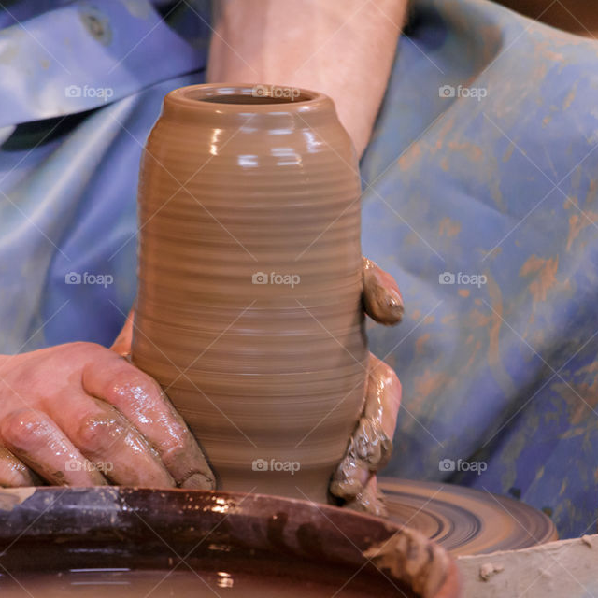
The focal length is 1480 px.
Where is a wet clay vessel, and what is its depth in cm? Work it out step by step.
Pixel: (255, 280)
Endpoints: (235, 87), (275, 493)
Span in pixels = √((275 − 235)² + (493 − 87)²) = 408 px
True span ≈ 20.3 cm
Distance from the camera = focal length × true span ÷ span in pixels = 1480 × 20.3 ÷ 408 = 73.6 cm
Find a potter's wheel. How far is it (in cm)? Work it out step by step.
Pixel: (465, 517)
Endpoints: (385, 496), (555, 537)
Span in pixels = √((555 − 385)² + (537 − 496)²) = 175 px
True span ≈ 9.5 cm
Distance from the camera = focal length × true span ÷ span in pixels = 1480 × 9.5 ÷ 175 = 80.3 cm
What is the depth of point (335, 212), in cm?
73.3
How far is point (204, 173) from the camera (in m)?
0.724
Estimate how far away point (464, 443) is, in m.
0.914
